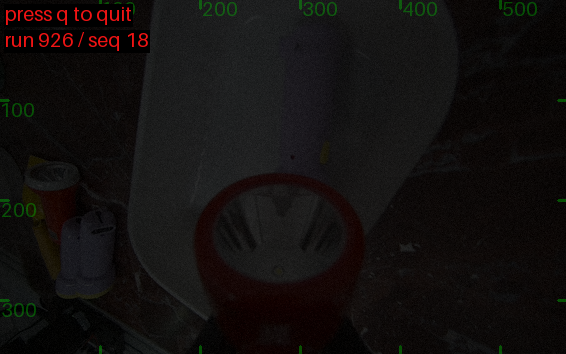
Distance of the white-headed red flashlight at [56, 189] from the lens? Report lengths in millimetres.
I'd estimate 253 millimetres.
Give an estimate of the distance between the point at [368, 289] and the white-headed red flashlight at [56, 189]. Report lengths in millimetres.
Looks like 383 millimetres.
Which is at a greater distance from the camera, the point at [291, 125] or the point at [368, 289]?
The point at [368, 289] is the farther one.
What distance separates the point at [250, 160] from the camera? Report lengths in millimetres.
Close to 193 millimetres.
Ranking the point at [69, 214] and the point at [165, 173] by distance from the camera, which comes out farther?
The farther one is the point at [69, 214].
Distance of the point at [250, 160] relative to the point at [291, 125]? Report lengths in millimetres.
~68 millimetres
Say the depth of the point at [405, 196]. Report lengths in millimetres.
It's 162 millimetres away.
